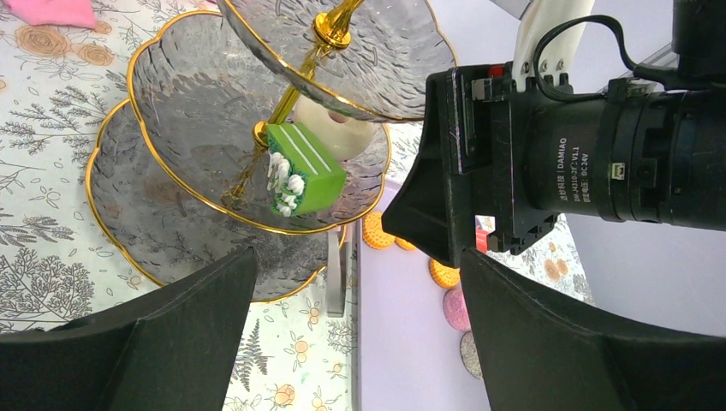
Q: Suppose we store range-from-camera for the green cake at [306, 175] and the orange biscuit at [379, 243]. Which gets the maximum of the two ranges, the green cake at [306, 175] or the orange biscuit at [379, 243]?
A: the orange biscuit
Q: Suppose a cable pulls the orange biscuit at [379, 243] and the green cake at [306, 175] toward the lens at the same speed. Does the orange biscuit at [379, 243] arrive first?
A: no
